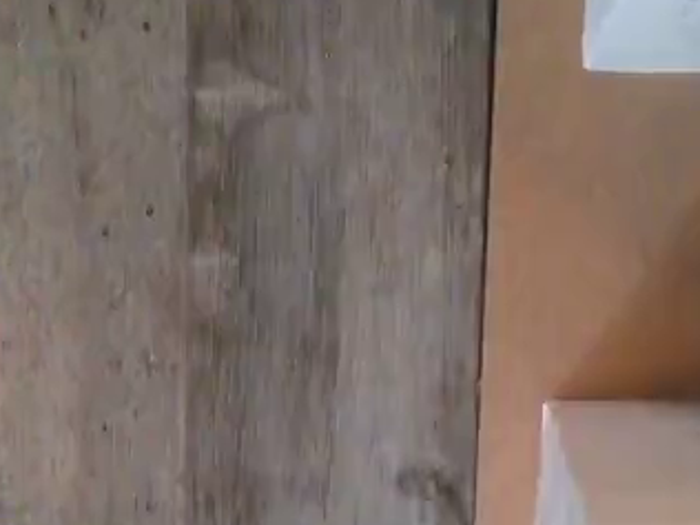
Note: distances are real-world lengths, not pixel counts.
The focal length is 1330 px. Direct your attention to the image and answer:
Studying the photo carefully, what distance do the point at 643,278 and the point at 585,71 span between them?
4.6 cm

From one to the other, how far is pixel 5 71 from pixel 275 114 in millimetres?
72

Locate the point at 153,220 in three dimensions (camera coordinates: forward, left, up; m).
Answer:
(0.367, 0.052, 0.011)

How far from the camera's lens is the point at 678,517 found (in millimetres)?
116

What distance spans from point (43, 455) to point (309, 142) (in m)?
0.110

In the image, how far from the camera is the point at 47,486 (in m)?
0.368

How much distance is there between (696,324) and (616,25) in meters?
0.077

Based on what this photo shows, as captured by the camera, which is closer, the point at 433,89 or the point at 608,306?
the point at 608,306

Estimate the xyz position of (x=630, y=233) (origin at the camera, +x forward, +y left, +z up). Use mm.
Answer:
(286, -61, 6)

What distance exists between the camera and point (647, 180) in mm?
286

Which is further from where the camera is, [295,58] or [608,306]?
[295,58]

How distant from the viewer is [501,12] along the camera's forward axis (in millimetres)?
293

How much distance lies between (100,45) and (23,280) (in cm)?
6.6

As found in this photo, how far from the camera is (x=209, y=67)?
0.366 meters

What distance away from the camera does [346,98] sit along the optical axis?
36.3 centimetres

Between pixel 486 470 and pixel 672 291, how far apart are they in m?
0.057

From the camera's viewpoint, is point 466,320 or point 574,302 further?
point 466,320

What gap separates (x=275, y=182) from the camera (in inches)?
14.34

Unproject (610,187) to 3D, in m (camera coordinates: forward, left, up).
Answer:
(0.287, -0.056, 0.017)

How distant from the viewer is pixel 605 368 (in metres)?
0.286

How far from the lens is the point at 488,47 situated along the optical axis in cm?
36.0
